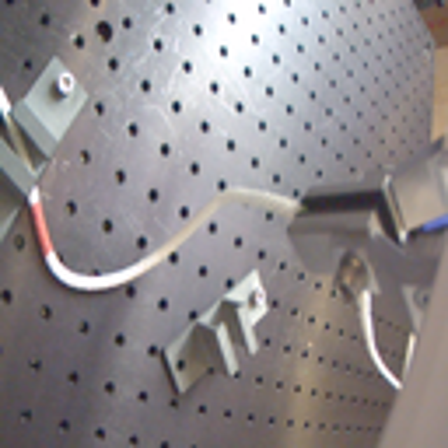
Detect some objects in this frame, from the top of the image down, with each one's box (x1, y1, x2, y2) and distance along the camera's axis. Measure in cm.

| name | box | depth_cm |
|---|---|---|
| gray metal connector block | [14, 56, 88, 158] | 11.5 |
| gray metal bracket | [164, 270, 270, 392] | 24.4 |

